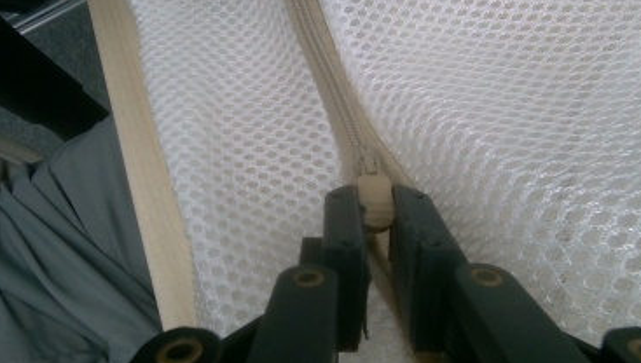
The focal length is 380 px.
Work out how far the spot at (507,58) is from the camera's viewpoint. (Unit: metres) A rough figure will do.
~0.13 m

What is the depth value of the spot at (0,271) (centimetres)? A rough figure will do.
~21 cm

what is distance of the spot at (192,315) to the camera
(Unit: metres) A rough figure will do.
~0.14 m

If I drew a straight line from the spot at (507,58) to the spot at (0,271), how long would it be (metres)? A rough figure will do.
~0.27 m

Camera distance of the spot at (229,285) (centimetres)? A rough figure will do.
~10 cm

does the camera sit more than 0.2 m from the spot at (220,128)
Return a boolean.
False

